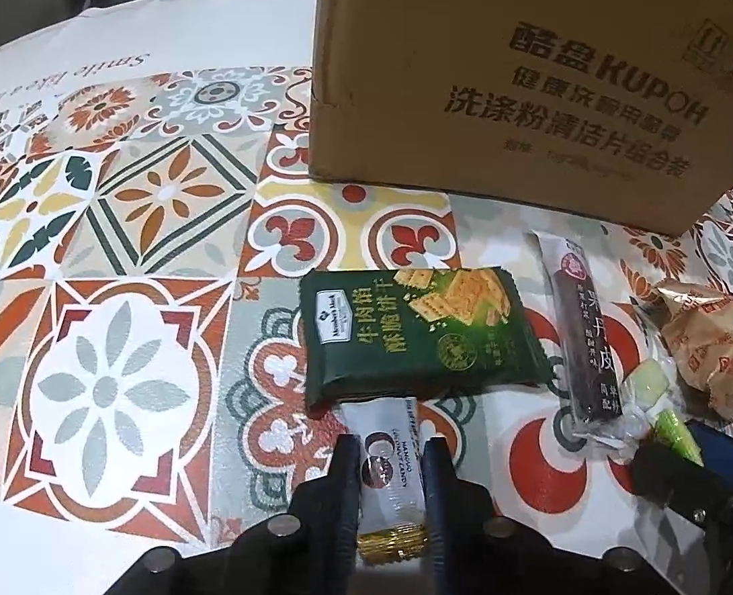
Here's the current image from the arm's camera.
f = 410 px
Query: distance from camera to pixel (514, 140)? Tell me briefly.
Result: It's about 6.4in away.
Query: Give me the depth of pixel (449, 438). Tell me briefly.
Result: I'd estimate 5.1in.
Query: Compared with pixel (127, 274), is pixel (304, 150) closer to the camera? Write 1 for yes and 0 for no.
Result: 0
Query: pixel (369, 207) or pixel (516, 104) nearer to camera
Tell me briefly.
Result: Pixel (516, 104) is nearer.
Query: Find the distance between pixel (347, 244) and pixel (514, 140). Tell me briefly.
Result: Best guess: 3.4in.
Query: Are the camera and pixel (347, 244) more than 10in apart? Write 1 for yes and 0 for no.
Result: 0
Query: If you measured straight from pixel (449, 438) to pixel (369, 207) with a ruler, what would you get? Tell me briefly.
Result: About 4.2in, straight-line.
